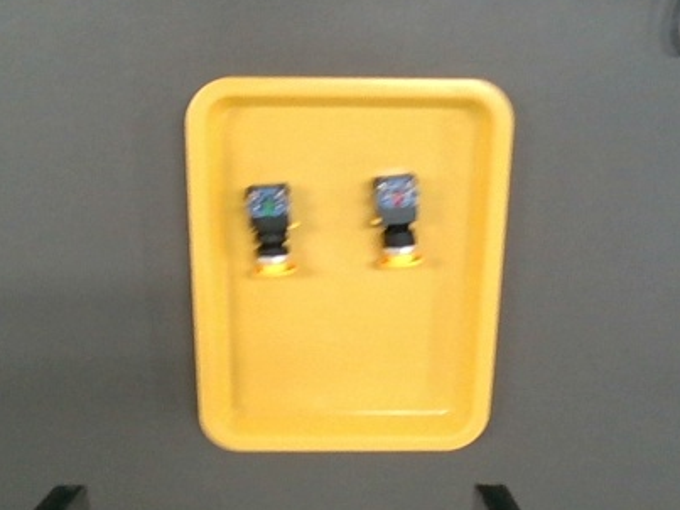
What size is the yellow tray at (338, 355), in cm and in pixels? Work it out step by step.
Real size ≈ 33.2 cm
Edges: (349, 80), (349, 450)
Size in the image = 450 - 80 = 370 px
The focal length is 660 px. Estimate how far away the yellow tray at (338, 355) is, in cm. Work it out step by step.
Distance from the camera = focal length * real size / size in the image = 660 * 33.2 / 370 = 59.2 cm
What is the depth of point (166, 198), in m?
0.578
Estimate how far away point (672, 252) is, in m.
0.591
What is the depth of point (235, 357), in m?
0.616
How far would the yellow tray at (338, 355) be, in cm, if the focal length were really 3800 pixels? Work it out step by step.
Distance from the camera = focal length * real size / size in the image = 3800 * 33.2 / 370 = 341.0 cm
